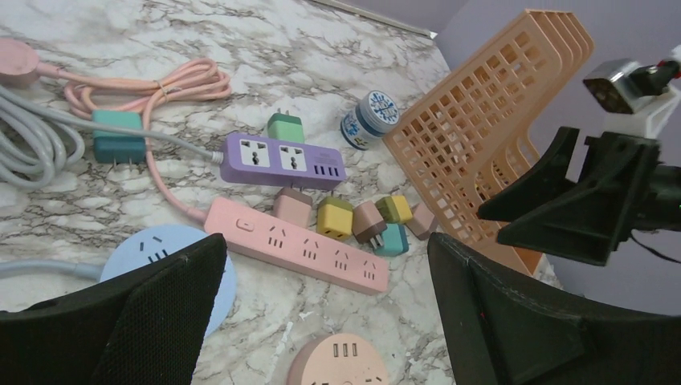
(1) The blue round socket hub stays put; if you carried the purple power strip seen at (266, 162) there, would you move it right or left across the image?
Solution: left
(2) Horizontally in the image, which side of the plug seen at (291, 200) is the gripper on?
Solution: right
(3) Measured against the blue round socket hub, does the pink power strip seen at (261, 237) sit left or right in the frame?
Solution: right
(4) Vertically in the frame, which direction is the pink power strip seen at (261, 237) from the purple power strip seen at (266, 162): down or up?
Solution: down
